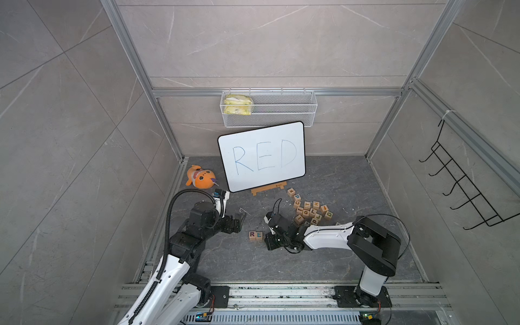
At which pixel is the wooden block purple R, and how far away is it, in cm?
(253, 235), 88.4 cm
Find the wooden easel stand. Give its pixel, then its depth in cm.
(282, 185), 104.0 cm
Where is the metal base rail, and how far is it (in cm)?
(226, 300), 74.5 cm
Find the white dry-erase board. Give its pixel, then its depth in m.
(255, 158), 0.953 m
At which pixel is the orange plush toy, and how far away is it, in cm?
(202, 179), 101.3 cm
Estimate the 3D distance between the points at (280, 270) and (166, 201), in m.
0.712
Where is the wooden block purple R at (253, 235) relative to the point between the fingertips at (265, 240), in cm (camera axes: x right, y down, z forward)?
-5.1, -2.7, -0.3
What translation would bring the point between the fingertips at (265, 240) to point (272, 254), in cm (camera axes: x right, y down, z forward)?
3.3, 4.7, -3.0
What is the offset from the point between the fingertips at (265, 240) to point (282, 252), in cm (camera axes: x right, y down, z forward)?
7.6, 4.2, -2.5
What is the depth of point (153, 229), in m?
0.984
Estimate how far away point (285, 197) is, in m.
1.046
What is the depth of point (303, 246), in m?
0.661
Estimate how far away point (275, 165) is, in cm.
100.3
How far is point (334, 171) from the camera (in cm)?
116.2
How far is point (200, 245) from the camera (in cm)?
53.1
